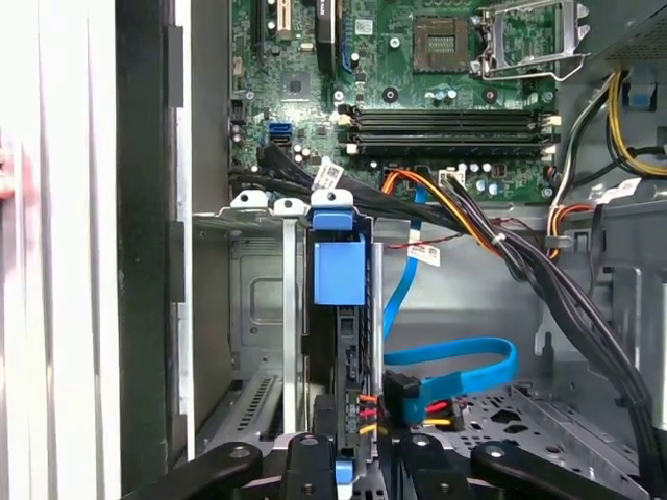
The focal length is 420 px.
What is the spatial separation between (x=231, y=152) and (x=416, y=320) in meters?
0.194

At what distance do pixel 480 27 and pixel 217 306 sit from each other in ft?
0.922

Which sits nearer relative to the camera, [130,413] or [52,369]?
[130,413]

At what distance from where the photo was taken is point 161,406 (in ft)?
0.516

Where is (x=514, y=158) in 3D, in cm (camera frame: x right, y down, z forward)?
(13.8, -7.2, 31.1)

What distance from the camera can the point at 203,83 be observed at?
9.39 inches

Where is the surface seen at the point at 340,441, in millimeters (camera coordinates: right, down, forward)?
(4, 77, 170)

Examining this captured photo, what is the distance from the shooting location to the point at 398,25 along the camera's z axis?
31.0 centimetres

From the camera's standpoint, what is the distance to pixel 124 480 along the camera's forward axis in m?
0.158

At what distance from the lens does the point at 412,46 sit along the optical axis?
1.017ft

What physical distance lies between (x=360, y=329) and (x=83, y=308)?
0.865 ft

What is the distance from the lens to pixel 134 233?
0.511ft

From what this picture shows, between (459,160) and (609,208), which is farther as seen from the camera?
(459,160)

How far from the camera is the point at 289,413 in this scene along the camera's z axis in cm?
17.7

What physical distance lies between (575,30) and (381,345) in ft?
0.865

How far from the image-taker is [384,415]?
14.2cm

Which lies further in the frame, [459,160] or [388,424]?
[459,160]
